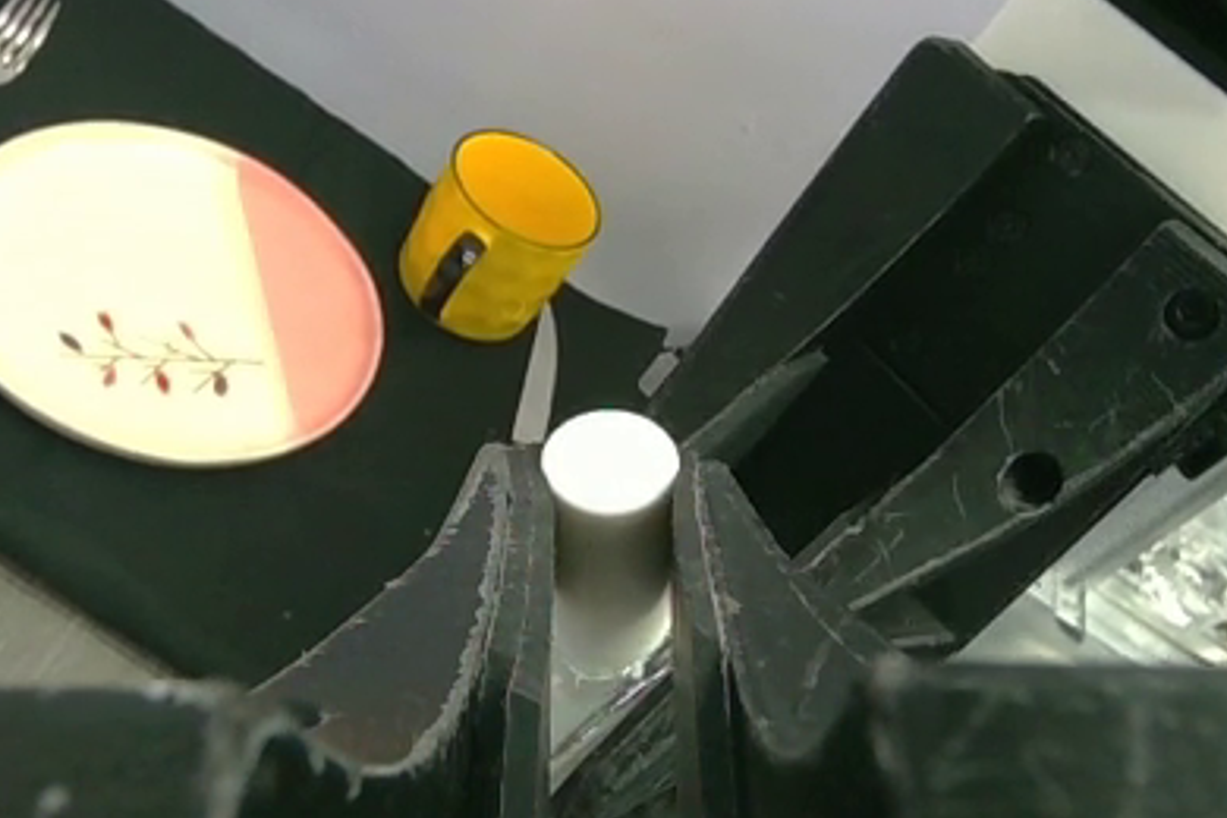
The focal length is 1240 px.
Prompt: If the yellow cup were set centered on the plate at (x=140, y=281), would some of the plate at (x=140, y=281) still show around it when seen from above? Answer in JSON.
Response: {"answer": "yes"}

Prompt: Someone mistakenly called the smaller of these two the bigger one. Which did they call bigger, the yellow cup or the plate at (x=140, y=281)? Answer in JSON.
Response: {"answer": "the yellow cup"}

